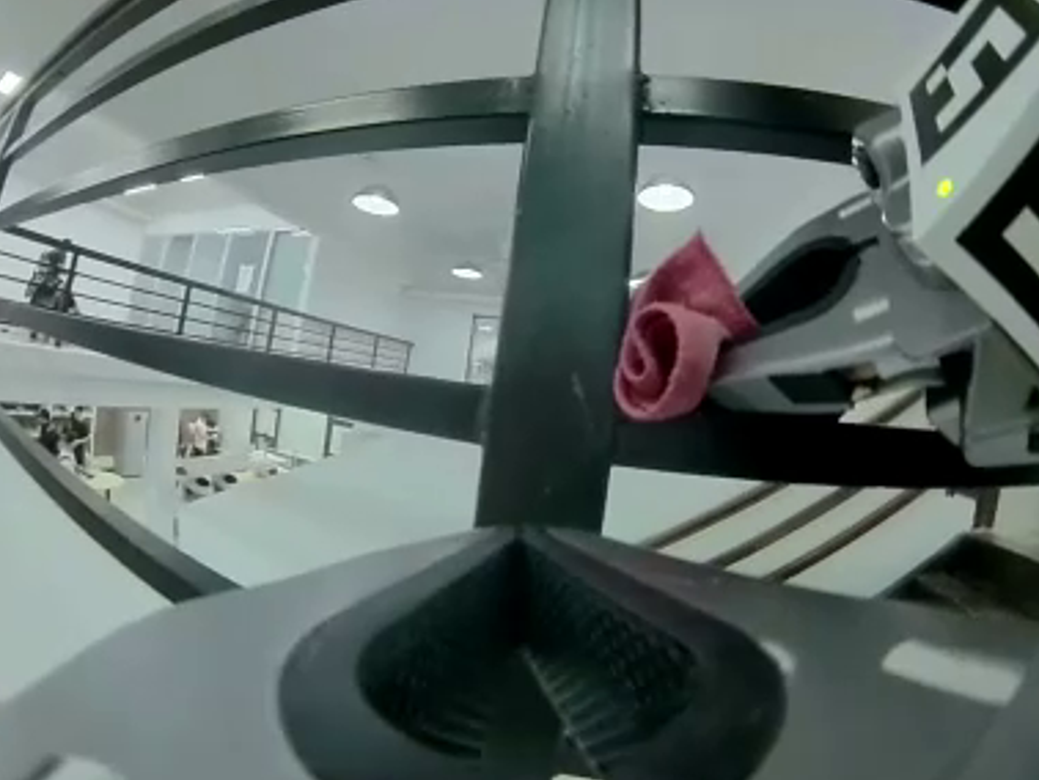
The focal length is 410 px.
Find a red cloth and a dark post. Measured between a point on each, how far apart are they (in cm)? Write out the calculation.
Red cloth: pixel (685, 308), depth ~ 17.2 cm
Dark post: pixel (553, 416), depth ~ 16.9 cm
Gap in the image plane ~ 7.3 cm
Depth gap = 17.2 - 16.9 = 0.3 cm
Distance = sqrt(gap in the image plane**2 + depth gap**2) = sqrt(7.3**2 + 0.3**2) = 7.3 cm
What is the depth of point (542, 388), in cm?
17.1
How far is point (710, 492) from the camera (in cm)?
129.7
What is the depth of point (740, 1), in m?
2.341
